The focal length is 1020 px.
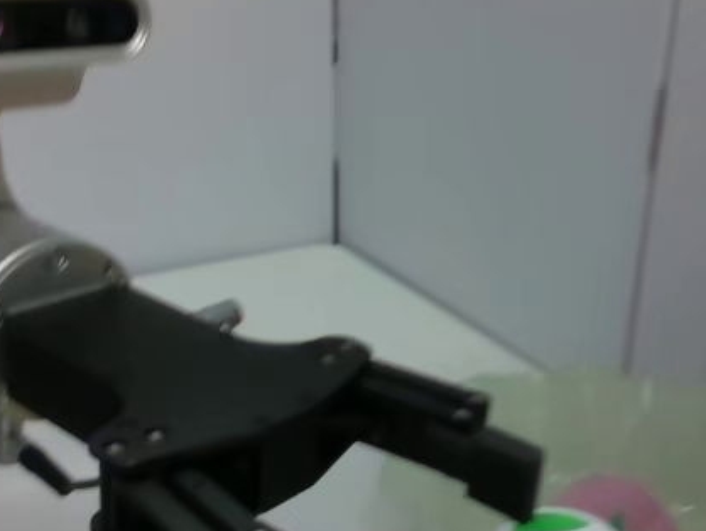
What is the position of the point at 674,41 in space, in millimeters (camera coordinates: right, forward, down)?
(175, 562, -121)

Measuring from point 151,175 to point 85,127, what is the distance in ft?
0.225

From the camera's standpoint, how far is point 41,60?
28.9 cm

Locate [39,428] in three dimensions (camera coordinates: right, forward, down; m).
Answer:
(-0.198, 0.648, 0.103)

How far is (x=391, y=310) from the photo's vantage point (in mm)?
825

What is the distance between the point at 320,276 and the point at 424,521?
1.390ft

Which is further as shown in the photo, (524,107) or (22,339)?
(524,107)

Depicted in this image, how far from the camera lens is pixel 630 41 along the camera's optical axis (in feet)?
1.945

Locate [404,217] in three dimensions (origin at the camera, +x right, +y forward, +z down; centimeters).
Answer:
(4.4, 86.5, -4.1)

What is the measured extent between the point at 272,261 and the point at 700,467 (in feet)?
1.552

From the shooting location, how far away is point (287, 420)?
25.3 centimetres

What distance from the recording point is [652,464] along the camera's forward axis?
0.567 meters

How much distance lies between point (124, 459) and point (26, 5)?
12.8cm

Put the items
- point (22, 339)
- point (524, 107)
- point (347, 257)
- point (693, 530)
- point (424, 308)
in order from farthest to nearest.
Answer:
1. point (347, 257)
2. point (424, 308)
3. point (524, 107)
4. point (693, 530)
5. point (22, 339)

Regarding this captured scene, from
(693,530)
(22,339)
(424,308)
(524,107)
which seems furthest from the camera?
(424,308)

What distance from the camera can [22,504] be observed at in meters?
0.569

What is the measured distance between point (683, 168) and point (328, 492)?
0.270 metres

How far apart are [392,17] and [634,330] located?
0.341 m

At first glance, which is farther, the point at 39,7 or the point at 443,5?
the point at 443,5

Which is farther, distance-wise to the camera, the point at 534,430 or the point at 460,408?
the point at 534,430

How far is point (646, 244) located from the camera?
0.608 metres

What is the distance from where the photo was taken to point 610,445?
0.576 m

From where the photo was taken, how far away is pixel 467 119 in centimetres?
75.7
